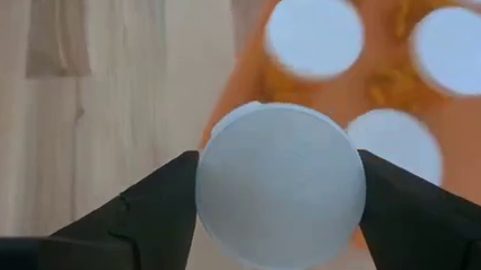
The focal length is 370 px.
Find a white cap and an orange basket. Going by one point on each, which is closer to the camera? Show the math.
White cap: at (280, 173), depth ~ 9.3 cm
Orange basket: at (471, 122), depth ~ 23.8 cm
Comparison: 9.3 < 23.8
Answer: white cap
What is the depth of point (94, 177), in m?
0.215
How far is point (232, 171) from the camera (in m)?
0.094
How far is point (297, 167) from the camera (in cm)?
9.3
